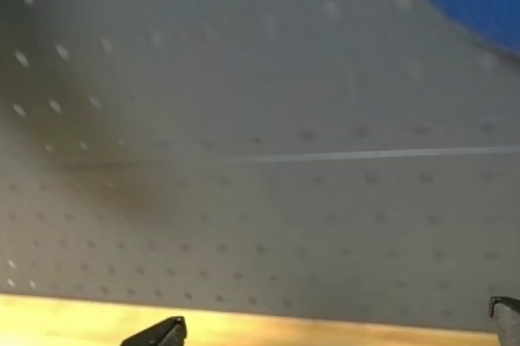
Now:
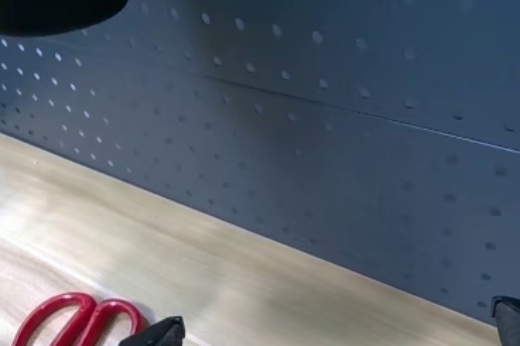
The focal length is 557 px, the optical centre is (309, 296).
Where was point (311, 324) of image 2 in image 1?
out of view
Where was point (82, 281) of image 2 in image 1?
out of view
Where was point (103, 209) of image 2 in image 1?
out of view
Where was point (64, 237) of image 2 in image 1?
out of view
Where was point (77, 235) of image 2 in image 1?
out of view
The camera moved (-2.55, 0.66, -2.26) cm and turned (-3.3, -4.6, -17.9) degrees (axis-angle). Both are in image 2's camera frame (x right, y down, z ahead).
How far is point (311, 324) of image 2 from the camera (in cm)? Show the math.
Same point in image 1: out of view, so can't triangulate
Estimated depth ≈ 35.4 cm
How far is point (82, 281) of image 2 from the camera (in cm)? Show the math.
Same point in image 1: out of view, so can't triangulate
Estimated depth ≈ 39.5 cm
